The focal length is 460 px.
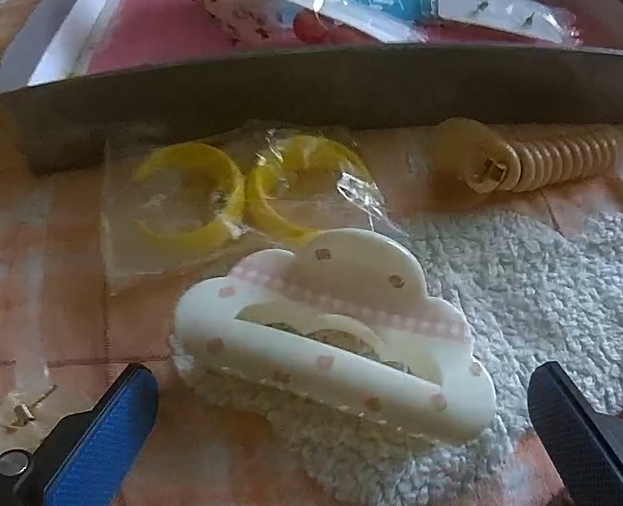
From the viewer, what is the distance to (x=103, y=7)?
216mm

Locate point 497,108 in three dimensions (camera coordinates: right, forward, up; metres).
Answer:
(0.069, 0.155, 0.054)

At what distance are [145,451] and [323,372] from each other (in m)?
0.055

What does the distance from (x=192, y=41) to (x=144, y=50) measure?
0.024 m

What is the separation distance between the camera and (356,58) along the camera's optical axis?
0.128 m

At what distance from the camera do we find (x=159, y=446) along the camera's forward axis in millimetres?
108

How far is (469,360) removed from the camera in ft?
0.323

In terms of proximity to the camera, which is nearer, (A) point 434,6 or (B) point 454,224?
(B) point 454,224

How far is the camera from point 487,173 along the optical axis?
13.8cm

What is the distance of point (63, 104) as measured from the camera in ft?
0.415

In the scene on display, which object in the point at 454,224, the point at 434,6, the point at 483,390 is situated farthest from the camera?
the point at 434,6

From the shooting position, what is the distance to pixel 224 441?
110mm

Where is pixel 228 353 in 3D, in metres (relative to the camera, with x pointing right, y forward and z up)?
(-0.019, 0.098, -0.022)

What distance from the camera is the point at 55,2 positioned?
170 millimetres

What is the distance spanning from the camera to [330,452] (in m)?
0.109

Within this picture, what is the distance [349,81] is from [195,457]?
11.8 cm

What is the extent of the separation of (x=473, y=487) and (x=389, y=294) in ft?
0.190

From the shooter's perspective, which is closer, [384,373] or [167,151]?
[384,373]

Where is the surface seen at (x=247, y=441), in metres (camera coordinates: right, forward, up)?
(-0.017, 0.110, -0.048)

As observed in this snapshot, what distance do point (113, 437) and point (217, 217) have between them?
0.208 feet

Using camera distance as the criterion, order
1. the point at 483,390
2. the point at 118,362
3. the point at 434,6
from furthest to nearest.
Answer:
the point at 434,6 > the point at 118,362 > the point at 483,390

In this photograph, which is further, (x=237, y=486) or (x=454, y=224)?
(x=454, y=224)

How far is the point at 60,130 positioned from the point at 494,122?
0.160m
